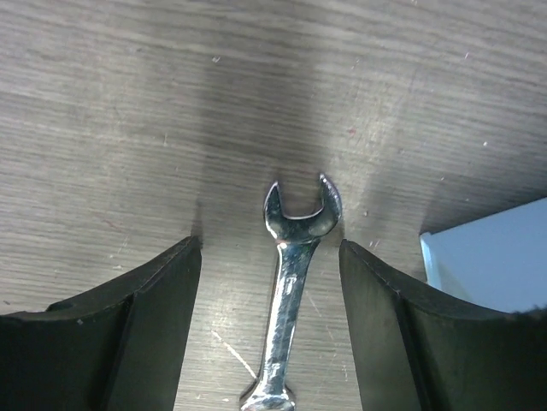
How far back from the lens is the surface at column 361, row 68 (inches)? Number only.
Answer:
4.7
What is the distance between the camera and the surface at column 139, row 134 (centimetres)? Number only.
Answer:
12.6
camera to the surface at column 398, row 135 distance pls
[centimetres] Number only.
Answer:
13.3
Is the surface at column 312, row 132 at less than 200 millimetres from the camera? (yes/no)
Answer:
yes
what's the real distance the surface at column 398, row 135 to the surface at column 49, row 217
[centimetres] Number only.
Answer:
14.8
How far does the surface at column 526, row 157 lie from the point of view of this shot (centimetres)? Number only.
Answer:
14.2
